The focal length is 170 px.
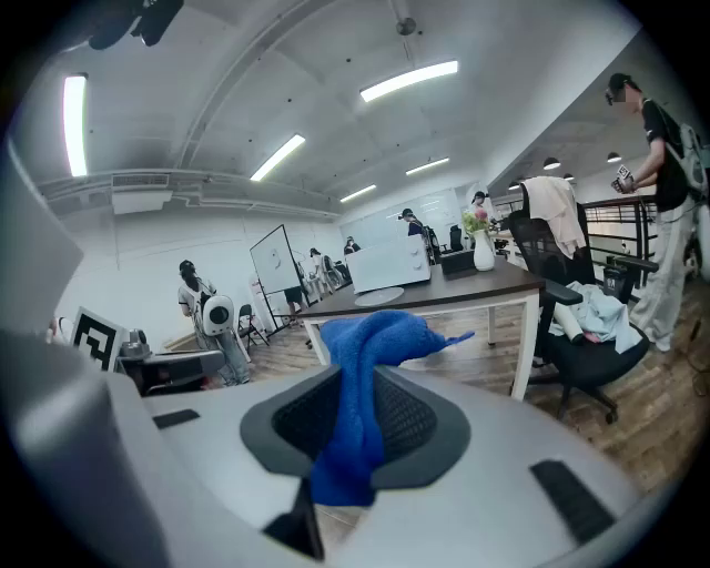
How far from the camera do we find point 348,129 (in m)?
2.911

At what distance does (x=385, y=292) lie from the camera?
2.870 ft

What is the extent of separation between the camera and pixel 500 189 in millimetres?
3889

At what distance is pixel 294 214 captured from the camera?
4696mm

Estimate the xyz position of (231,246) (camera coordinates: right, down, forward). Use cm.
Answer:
(-272.0, -78.0, 306.1)

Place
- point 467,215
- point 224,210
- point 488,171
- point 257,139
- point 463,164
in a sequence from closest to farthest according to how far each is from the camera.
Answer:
point 467,215 → point 257,139 → point 224,210 → point 488,171 → point 463,164

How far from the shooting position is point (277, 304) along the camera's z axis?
350.2cm

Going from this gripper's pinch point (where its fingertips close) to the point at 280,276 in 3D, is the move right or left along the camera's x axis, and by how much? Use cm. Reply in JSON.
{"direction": "left", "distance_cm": 121.0}

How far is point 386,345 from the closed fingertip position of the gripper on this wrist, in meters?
0.029

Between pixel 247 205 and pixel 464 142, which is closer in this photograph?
pixel 247 205

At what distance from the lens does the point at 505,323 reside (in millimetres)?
1357

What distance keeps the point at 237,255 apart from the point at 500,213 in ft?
23.034

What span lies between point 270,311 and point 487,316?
3.429 metres

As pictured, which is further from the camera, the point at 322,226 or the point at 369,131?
the point at 322,226

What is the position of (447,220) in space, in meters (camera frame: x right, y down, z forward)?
(2.912, -2.045, 4.883)

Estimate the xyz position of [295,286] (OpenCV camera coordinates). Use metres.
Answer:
(-0.904, 0.054, 2.345)

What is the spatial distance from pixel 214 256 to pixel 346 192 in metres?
4.694

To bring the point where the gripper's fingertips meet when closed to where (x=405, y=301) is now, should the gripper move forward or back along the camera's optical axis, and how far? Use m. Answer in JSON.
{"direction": "forward", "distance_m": 0.575}

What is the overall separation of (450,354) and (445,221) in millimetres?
4930

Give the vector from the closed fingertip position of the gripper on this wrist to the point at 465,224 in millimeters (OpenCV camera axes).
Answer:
(571, -360, 660)

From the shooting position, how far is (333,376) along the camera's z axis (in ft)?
0.301

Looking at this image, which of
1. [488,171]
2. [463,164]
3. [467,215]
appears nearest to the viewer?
[467,215]

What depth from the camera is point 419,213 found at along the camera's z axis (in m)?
5.169

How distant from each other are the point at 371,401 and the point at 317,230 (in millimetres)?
5815

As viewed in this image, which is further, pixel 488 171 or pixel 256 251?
pixel 488 171

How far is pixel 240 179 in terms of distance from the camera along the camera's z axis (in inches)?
100.85

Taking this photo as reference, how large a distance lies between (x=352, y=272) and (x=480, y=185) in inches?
228.44
